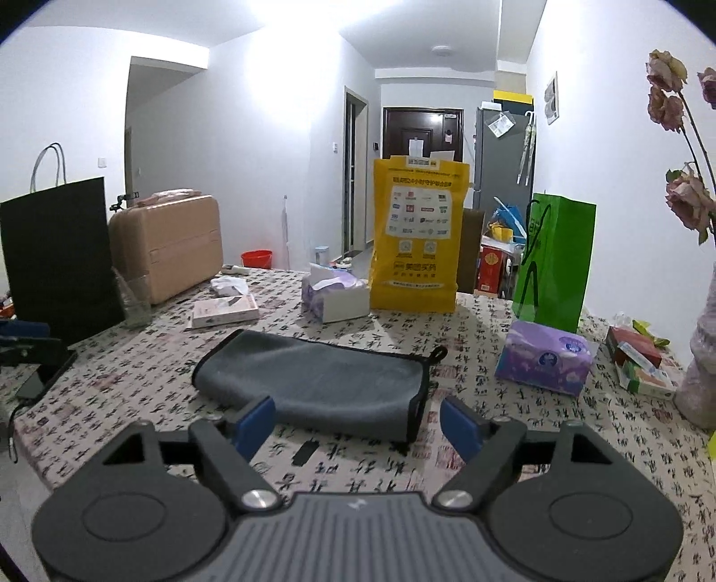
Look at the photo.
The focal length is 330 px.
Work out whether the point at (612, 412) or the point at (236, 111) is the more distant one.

The point at (236, 111).

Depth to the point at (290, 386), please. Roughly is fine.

41 centimetres.

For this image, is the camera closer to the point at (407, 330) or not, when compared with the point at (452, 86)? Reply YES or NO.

YES.

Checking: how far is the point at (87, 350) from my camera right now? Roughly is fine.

48 centimetres.

